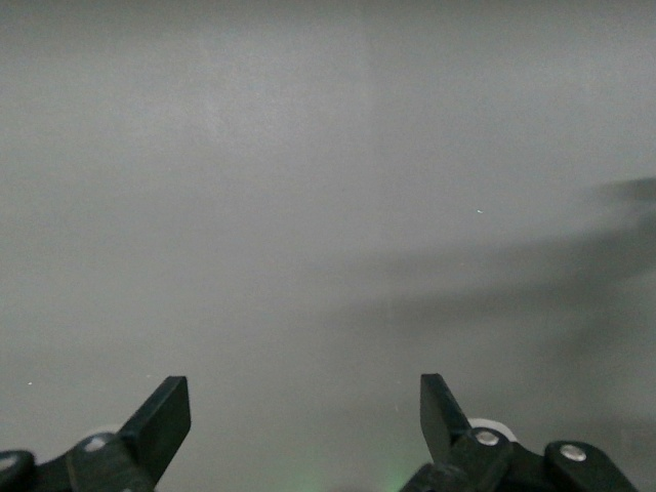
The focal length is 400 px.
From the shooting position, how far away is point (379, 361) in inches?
23.80

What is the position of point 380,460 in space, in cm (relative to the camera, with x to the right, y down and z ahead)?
(8.1, 34.2, 64.2)

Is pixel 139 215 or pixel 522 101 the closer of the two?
pixel 522 101

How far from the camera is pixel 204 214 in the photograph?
559 mm

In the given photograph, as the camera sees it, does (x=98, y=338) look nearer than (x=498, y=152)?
No

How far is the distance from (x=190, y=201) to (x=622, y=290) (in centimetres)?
64.1

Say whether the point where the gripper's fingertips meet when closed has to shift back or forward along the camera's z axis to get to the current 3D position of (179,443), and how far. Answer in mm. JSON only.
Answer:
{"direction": "back", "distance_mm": 25}

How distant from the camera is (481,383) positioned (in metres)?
0.612

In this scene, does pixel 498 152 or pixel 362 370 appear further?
pixel 362 370

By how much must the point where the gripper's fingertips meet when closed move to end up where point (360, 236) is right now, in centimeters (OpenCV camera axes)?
(5.1, -8.2, 39.9)

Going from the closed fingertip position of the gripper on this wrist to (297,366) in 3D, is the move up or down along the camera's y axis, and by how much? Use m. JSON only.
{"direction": "down", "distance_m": 0.115}

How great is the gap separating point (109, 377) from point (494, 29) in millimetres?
743

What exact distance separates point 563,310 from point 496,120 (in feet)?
0.973

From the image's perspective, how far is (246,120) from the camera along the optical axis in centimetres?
53.0

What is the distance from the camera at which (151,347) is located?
1.974 feet

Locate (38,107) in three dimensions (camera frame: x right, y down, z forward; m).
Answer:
(-0.392, -0.192, 0.527)

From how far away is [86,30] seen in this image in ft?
1.663

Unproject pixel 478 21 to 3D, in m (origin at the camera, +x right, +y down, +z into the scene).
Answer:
(0.188, -0.294, 0.504)

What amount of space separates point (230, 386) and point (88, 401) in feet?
0.746

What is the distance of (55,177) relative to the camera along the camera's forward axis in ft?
1.795

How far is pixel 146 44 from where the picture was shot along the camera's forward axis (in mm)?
510

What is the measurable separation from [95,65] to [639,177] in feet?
2.459

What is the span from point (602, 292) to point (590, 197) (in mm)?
145

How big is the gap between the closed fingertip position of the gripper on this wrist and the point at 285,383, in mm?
476

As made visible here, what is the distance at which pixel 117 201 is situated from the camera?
55.4 centimetres
